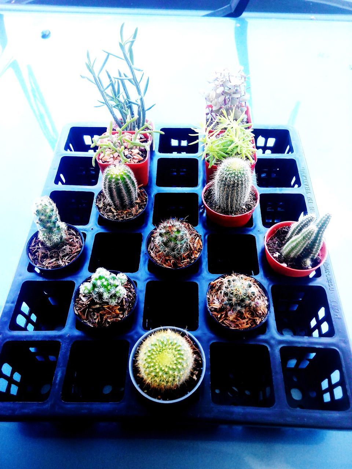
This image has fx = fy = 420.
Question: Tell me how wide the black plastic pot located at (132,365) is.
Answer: ~6.0 centimeters

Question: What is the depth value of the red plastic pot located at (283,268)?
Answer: ~37.2 centimeters

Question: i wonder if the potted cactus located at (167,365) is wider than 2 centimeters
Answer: Yes

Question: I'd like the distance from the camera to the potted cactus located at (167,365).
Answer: ~29.7 centimeters

